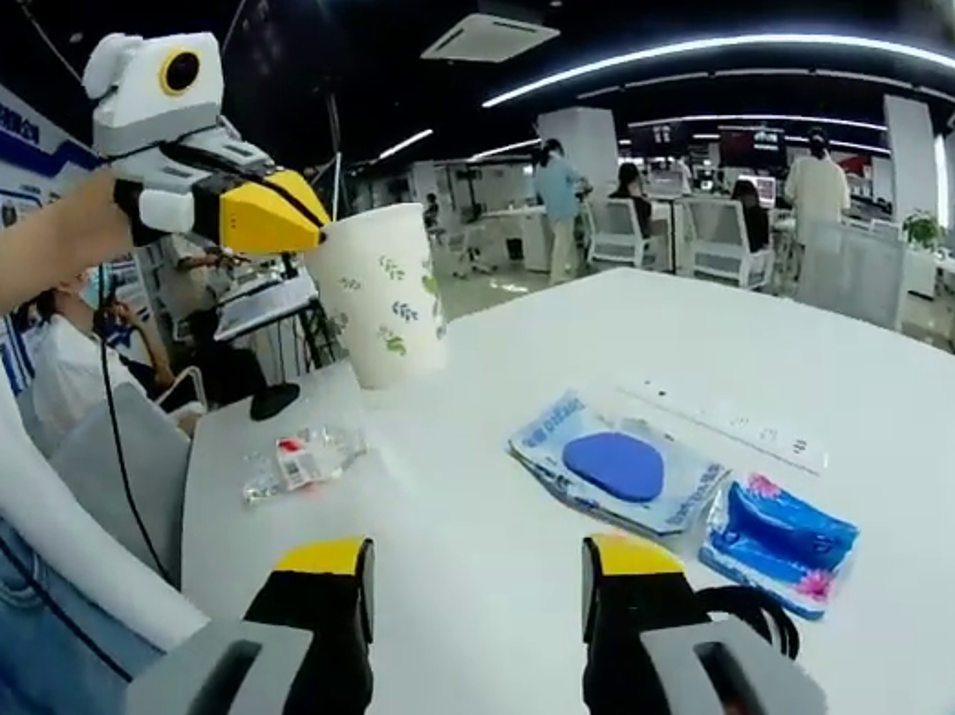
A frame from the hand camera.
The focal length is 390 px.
distance from camera to the white table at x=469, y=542?
A. 612 mm
B. 151 mm
C. 304 mm
D. 75 mm
Answer: C
From this photo, how wide is the white paper cup?
A. 28 mm
B. 14 mm
C. 7 mm
D. 54 mm
Answer: D
From this vantage point, how far off is the white paper cup?
A. 87 mm
B. 166 mm
Answer: B
